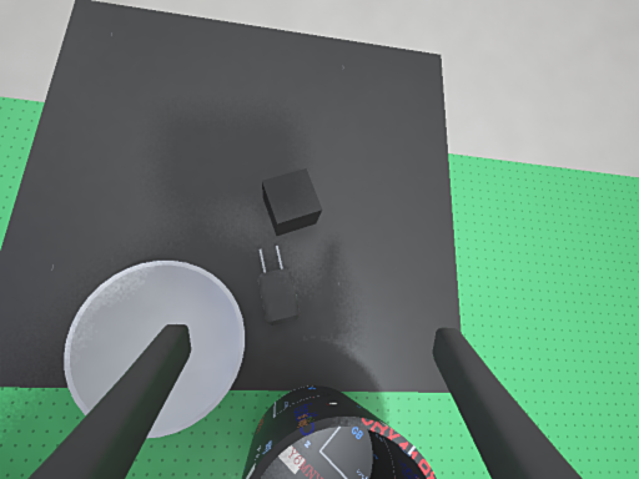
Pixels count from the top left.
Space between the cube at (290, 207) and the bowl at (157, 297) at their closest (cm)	5.4 centimeters
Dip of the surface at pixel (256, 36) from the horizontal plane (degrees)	0°
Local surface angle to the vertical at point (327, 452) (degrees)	90°
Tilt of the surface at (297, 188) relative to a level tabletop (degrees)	0°
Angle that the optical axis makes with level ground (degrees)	73°
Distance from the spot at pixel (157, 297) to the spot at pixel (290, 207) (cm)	11.3 centimeters
